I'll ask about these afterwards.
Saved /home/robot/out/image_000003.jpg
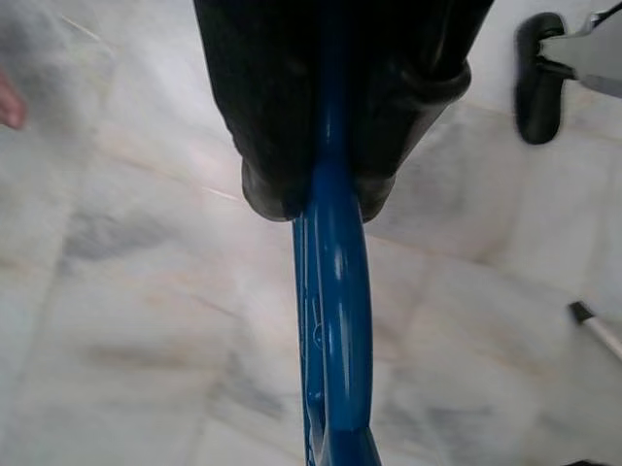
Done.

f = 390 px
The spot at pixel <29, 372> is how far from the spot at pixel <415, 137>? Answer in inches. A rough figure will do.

It's about 33 in.

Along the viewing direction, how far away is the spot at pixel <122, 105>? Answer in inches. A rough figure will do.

Looks like 24 in.

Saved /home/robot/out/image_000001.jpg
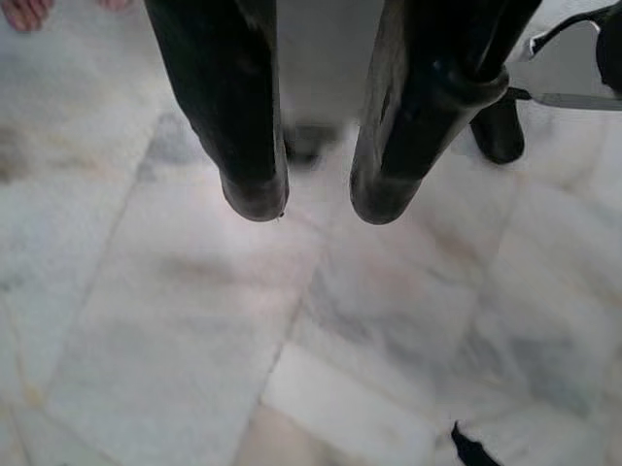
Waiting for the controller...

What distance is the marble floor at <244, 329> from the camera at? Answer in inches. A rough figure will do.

I'd estimate 24 in.

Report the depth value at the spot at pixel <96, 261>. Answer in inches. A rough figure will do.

Roughly 24 in.

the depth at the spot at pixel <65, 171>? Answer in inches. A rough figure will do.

Estimated at 24 in.

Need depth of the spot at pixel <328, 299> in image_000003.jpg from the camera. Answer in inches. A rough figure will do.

3 in.

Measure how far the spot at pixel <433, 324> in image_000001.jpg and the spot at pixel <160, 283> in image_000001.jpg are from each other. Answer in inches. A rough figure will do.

18 in

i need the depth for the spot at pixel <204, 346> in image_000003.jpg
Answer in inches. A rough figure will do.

That's 26 in.

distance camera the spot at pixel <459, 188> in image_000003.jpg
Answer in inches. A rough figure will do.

It's 24 in away.

